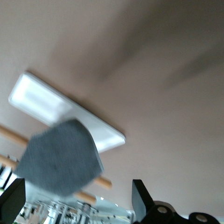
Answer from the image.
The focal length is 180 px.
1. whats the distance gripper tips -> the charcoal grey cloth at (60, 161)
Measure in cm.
It's 13.0 cm.
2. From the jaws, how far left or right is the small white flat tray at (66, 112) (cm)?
I'd say 3.8 cm left.
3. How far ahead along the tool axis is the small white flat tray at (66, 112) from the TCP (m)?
0.199 m along the approach axis.
